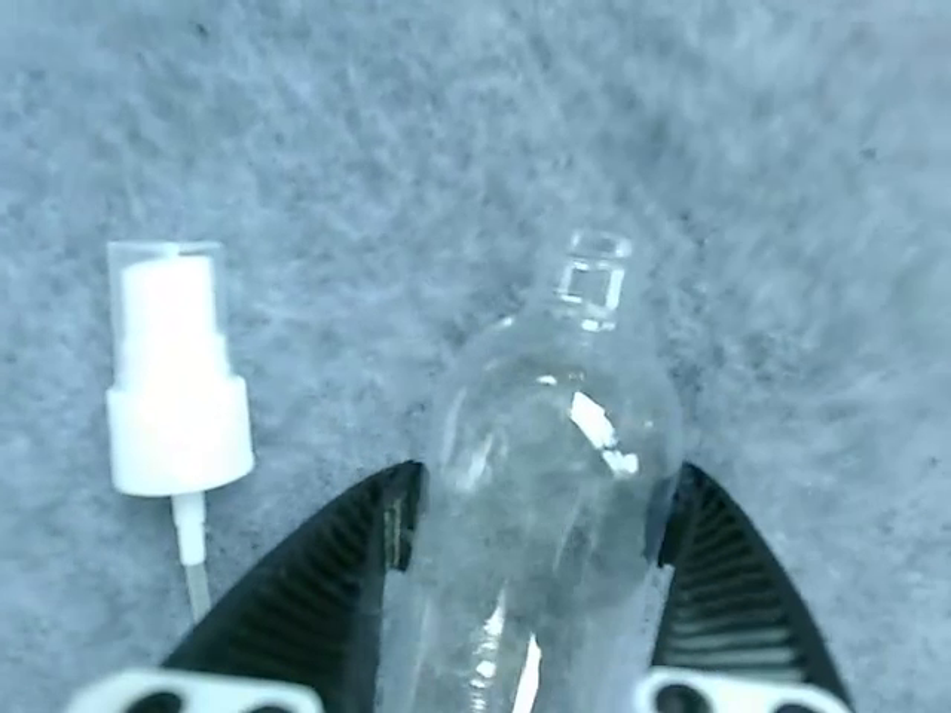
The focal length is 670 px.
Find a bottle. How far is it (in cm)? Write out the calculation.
Pixel: (553, 459)
Edges: (427, 458), (666, 507)
Size in the image = √((666 - 427)² + (507 - 458)²) = 244 px
Physical size ≈ 4.4 cm
Distance from the camera = focal length × physical size / size in the image = 670 × 4.4 / 244 = 12.1 cm
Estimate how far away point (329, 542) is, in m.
0.101
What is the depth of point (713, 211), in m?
0.118
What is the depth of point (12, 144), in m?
0.114
